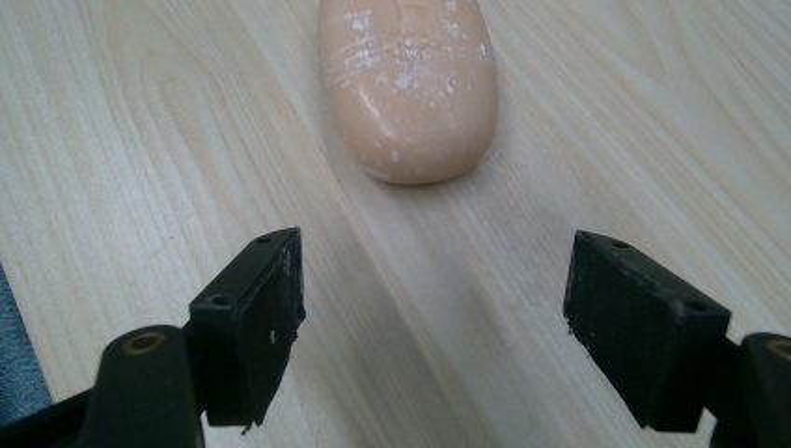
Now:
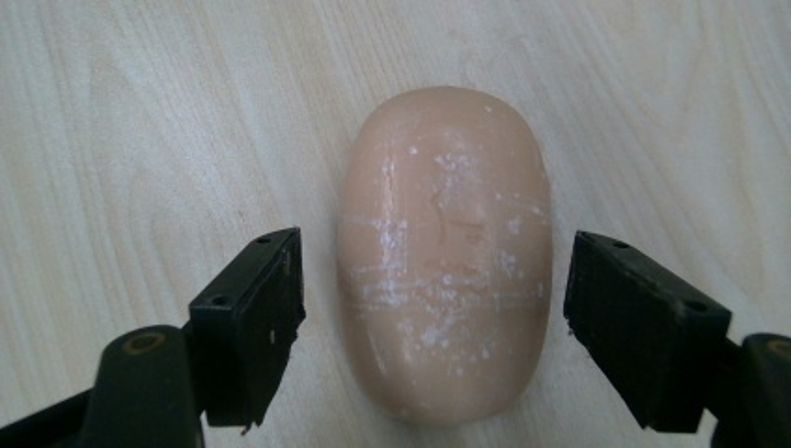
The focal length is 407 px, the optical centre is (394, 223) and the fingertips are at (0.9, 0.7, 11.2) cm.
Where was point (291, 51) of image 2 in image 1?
out of view
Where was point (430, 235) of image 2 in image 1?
[390, 15]
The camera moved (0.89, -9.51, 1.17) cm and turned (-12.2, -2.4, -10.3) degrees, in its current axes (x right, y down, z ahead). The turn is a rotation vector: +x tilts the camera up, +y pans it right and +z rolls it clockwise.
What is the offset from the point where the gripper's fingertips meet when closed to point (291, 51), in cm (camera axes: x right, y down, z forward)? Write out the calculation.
Same point in image 1: out of view, so can't triangulate
Depth ≈ 13.0 cm
Right of the camera = (x - centre x) * depth / focal length = (291 - 394) * 13.0 / 407 = -3.3 cm
Down from the camera = (y - centre y) * depth / focal length = (51 - 223) * 13.0 / 407 = -5.5 cm
Offset = (right, down, depth) - fingertips = (-3.3, -5.5, 13.0) - (0.9, 0.7, 11.2) = (-4.2, -6.2, 1.8) cm
If I closed now, would that point be between the fingertips? no
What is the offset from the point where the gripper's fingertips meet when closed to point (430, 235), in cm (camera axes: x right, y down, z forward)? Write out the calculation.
Same point in image 1: (390, 15)
Lens distortion: small
Without the rotation = (390, 15) rotated by (12.2, 2.4, 10.3) degrees = (459, -105)
Parallax in y = -105 - 235 = -340 px
Pixels from centre = -105 - 223 = -328 px
Depth = (focal length * move down - pixels from centre * move ahead) / parallax = (407 * (-9.51) - (-328) * 1.17) / (-340) = (-3870.57 - (-383.76)) / (-340) = -3486.81 / (-340) = 10.3 cm
Right of the camera = (x - centre x) * depth / focal length = (430 - 394) * 10.3 / 407 = 0.9 cm
Down from the camera = (y - centre y) * depth / focal length = (235 - 223) * 10.3 / 407 = 0.3 cm
Offset = (right, down, depth) - fingertips = (0.9, 0.3, 10.3) - (0.9, 0.7, 11.2) = (0.0, -0.4, -0.9) cm
If I closed now, would that point be between the fingertips? yes
